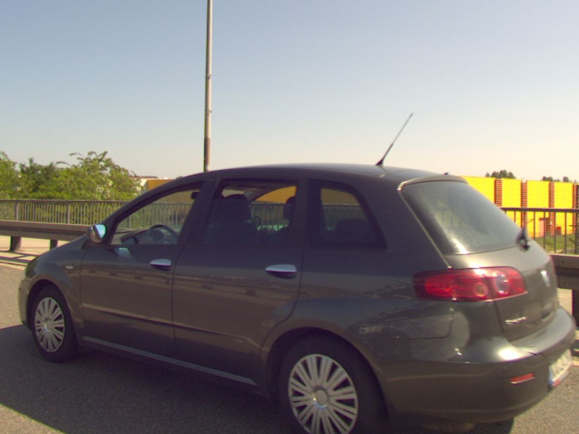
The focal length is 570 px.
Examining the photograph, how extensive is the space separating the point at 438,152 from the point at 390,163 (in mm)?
455

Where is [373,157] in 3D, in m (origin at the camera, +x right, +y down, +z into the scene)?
(0.46, -0.32, 3.10)

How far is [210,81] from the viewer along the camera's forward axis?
12532 mm

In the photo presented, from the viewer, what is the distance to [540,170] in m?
2.67

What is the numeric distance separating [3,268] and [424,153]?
908 cm

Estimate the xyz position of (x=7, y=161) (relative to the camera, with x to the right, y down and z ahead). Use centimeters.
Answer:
(-2767, -534, 5410)

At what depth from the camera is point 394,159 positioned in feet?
10.1

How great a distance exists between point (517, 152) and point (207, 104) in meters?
10.2

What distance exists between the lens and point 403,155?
324cm

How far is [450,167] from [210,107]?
33.6ft

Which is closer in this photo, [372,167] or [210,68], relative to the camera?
[372,167]

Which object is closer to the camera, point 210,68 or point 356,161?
point 356,161

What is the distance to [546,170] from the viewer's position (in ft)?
8.63

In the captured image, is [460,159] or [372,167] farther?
[372,167]

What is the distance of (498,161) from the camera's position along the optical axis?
2740mm

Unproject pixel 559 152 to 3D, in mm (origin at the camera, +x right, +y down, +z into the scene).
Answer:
(1300, -306, 2785)

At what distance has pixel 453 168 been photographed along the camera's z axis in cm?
283

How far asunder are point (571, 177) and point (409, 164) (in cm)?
79

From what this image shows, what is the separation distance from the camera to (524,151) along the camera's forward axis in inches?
113

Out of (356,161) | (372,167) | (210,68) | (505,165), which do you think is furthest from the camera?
(210,68)

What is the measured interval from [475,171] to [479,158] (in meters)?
0.07

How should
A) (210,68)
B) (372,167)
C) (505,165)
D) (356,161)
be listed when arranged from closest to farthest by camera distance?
(505,165) → (372,167) → (356,161) → (210,68)

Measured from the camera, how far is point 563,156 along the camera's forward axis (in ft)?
8.69
